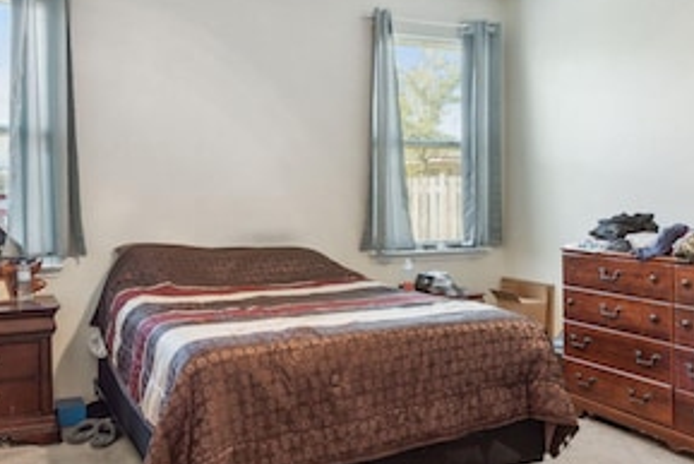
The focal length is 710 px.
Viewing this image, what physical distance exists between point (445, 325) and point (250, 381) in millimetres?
836

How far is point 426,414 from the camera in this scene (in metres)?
2.76

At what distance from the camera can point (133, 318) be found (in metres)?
3.33

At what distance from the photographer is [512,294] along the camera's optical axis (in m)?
5.20

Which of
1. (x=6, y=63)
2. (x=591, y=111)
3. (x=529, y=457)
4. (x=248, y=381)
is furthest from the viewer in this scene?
(x=591, y=111)

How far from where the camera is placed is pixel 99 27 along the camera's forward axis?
412 centimetres

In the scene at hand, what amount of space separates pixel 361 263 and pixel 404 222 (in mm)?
421

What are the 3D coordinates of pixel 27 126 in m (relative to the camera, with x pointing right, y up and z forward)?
(-1.79, 0.60, 3.90)

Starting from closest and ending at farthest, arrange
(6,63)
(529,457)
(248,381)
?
(248,381) < (529,457) < (6,63)

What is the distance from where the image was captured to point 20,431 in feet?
11.8

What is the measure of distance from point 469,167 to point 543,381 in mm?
2581

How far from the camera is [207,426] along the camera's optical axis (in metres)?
2.37

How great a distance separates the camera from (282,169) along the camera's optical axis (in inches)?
185

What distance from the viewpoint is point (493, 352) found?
2.89m

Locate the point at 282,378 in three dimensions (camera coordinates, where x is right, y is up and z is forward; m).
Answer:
(-0.23, -0.50, 2.51)

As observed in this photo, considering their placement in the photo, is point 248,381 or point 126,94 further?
point 126,94

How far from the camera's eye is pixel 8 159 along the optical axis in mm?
3965

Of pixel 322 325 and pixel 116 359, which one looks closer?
pixel 322 325

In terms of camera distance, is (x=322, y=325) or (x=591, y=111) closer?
(x=322, y=325)

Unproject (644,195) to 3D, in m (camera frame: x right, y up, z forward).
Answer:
(1.80, 0.23, 4.35)

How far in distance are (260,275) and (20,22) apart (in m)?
1.99

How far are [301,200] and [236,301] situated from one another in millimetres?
1336

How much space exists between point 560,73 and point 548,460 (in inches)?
106
